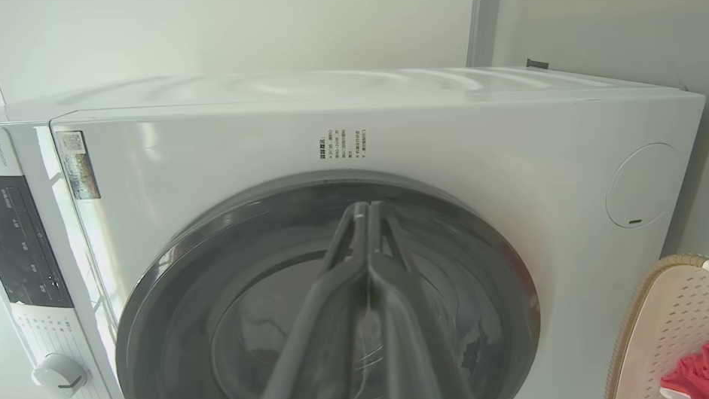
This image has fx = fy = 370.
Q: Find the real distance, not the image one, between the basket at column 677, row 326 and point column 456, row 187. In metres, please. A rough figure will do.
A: 0.30 m
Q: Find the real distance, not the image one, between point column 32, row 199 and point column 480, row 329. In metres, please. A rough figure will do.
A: 0.52 m
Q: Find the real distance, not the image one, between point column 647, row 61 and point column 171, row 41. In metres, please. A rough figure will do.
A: 0.88 m
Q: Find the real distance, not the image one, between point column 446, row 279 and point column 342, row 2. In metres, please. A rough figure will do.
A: 0.68 m
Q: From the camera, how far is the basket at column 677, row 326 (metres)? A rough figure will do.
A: 0.39 m
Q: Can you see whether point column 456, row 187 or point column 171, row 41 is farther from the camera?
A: Point column 171, row 41
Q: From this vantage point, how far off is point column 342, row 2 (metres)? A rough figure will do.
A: 0.83 m
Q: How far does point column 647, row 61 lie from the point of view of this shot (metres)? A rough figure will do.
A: 0.50 m
